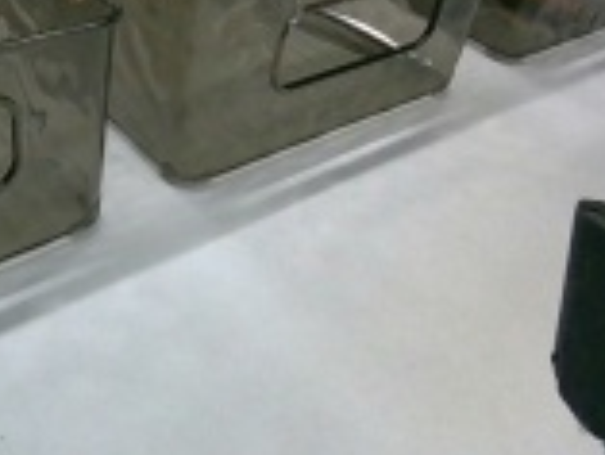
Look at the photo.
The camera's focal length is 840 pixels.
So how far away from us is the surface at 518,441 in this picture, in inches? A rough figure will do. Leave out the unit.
9

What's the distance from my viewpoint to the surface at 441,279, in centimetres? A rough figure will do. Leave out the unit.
28

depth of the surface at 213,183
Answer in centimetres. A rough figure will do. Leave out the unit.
30

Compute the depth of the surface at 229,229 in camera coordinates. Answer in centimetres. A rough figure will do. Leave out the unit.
28

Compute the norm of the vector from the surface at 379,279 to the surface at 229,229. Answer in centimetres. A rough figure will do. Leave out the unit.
5

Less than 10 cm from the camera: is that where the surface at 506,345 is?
No.

